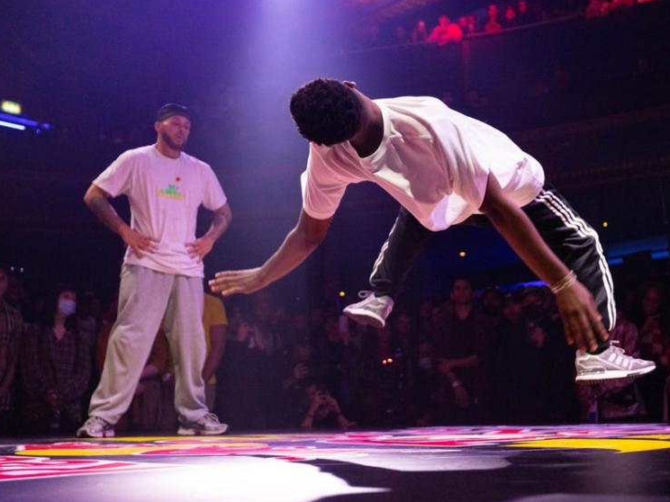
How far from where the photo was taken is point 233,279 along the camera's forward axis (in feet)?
8.70

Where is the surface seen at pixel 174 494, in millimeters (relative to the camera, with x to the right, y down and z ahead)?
(-267, 405, 1303)

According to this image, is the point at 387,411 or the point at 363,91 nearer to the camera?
the point at 387,411

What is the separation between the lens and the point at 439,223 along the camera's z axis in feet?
7.64

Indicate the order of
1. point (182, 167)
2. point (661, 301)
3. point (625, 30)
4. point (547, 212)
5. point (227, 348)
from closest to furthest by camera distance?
point (547, 212)
point (182, 167)
point (661, 301)
point (227, 348)
point (625, 30)

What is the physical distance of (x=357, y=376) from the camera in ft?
22.2

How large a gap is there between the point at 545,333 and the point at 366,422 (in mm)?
1678

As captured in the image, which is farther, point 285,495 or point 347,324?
point 347,324

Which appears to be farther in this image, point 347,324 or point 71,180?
point 71,180

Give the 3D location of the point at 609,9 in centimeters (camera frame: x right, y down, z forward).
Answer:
(361, -318, 1029)

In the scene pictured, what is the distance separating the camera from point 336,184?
2.47m

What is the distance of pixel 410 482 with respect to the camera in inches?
54.9

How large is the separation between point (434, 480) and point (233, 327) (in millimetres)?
6097

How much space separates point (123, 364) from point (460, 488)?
320 centimetres

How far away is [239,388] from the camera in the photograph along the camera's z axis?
6.79m

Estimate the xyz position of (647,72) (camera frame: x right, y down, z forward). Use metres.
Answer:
(3.69, -2.12, 9.26)

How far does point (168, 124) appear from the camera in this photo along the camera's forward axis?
177 inches

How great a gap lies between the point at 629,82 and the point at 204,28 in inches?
245

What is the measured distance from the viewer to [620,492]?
3.89ft

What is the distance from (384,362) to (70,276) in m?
5.58

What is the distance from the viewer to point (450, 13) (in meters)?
12.1

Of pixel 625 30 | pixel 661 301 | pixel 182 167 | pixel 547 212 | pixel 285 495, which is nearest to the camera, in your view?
pixel 285 495

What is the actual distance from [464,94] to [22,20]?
254 inches
